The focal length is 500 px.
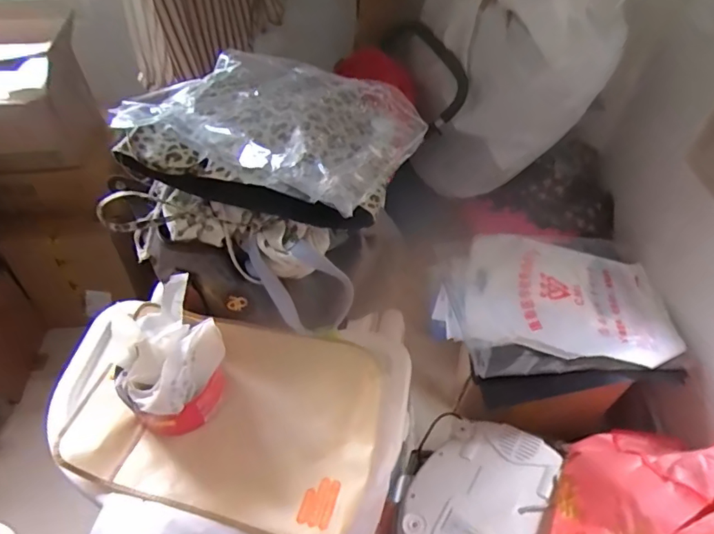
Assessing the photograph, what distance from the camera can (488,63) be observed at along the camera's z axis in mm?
1076

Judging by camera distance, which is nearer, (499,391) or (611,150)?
(499,391)

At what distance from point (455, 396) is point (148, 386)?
0.81m

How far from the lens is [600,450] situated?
3.125 feet

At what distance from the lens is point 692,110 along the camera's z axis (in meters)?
1.06

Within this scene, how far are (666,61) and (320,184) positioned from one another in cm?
98.0

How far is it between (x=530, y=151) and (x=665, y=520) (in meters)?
0.83

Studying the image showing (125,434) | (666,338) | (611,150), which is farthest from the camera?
(611,150)

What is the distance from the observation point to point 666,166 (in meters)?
1.15

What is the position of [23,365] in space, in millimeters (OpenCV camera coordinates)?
(-1101, 324, 1644)

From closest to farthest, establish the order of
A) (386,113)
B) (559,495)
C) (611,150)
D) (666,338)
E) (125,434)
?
1. (125,434)
2. (386,113)
3. (559,495)
4. (666,338)
5. (611,150)

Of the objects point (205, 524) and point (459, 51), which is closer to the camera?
point (205, 524)

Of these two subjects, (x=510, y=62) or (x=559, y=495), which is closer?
(x=559, y=495)

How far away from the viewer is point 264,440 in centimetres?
69.8

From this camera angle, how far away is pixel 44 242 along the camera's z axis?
157.3 cm

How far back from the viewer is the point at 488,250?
112.3 centimetres

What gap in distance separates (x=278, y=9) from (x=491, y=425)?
4.659ft

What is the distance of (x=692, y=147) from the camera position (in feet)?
3.47

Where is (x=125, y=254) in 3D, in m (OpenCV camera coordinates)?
(-0.754, -0.041, 1.618)

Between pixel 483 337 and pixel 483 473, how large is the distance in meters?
0.27

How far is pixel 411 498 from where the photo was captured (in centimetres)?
94.3

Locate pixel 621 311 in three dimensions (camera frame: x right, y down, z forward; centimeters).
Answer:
(56.9, 9.5, 106.8)

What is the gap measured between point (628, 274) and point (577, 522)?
0.59m
